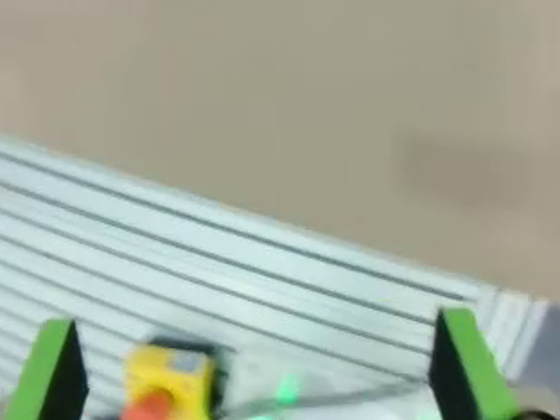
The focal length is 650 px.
Let me know the depth of point [320, 49]. [centimetres] Leave out the unit.
=> 36.2
Depth to point [216, 302], please. [centimetres] Leave out the unit.
=> 59.6
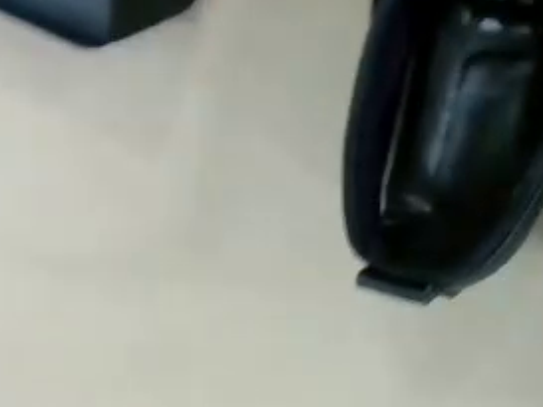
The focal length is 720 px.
Let me know the depth of point [150, 221]. [centimetres] Leave out the unit.
=> 37.3
Depth to point [283, 181], please. [centimetres] Leave out the unit.
=> 33.3
